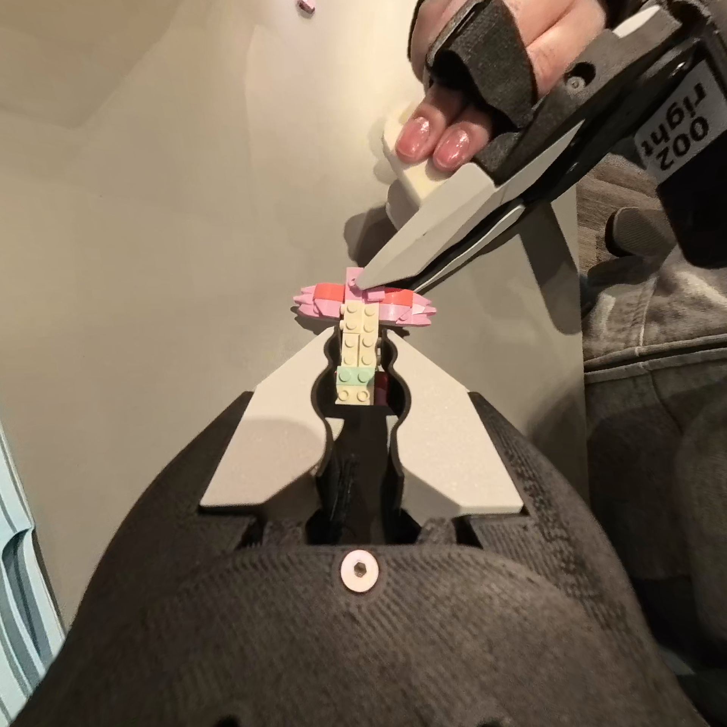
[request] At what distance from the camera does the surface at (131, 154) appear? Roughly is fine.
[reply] 17 centimetres
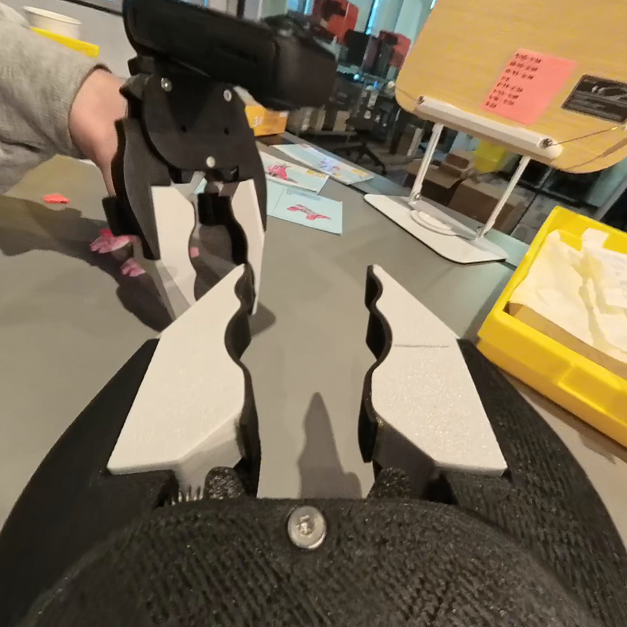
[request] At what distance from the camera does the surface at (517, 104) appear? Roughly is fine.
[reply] 43 centimetres
